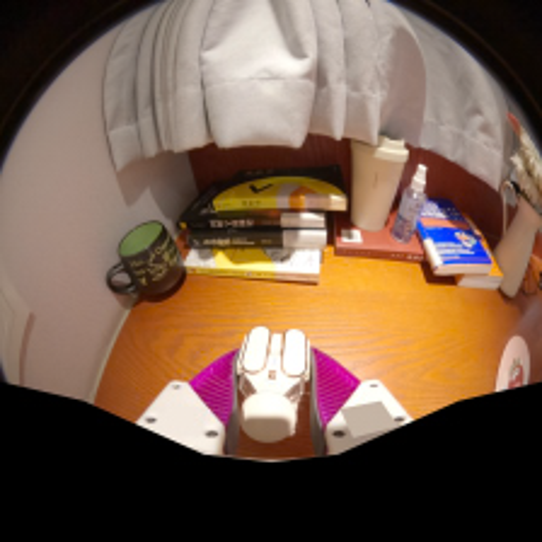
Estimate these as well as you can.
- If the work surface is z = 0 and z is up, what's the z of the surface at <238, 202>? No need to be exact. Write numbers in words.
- nine centimetres
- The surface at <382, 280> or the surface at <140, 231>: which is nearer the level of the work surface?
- the surface at <382, 280>
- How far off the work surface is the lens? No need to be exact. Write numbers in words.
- twenty-three centimetres
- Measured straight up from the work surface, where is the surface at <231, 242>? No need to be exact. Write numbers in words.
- four centimetres
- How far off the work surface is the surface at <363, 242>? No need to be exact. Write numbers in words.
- two centimetres
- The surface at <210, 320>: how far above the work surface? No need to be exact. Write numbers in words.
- zero centimetres
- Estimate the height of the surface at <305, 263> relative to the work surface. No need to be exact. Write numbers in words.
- three centimetres
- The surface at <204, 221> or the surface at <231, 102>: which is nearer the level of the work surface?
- the surface at <204, 221>
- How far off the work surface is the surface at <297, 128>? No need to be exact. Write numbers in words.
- twenty-one centimetres
